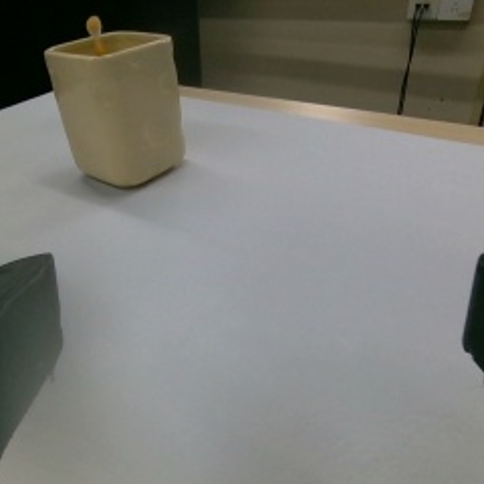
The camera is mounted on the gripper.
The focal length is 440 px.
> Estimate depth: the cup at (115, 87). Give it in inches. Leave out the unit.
12.7
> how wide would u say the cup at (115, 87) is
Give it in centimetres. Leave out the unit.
9.7
